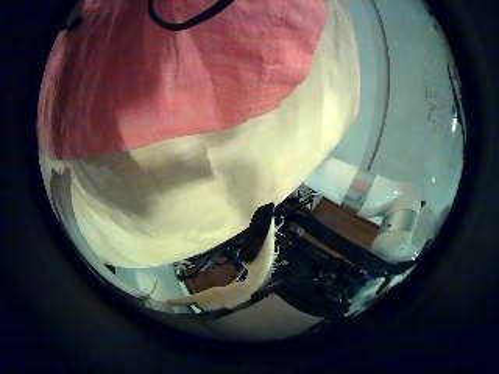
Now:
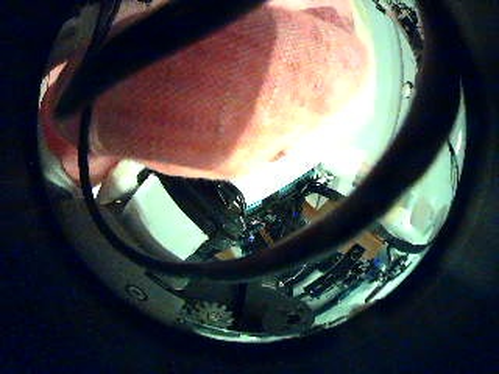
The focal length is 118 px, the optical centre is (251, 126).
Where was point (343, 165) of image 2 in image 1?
[329, 184]
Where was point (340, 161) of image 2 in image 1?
[324, 178]
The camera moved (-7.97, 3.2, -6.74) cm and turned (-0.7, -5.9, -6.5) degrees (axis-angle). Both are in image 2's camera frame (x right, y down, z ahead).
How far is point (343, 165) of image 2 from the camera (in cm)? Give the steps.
Match in image 1: (329, 184)
Lens distortion: too large to triangulate
Depth by eye ≈ 25.7 cm
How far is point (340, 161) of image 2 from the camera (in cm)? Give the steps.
Match in image 1: (324, 178)
Lens distortion: too large to triangulate
Depth by eye ≈ 26.8 cm
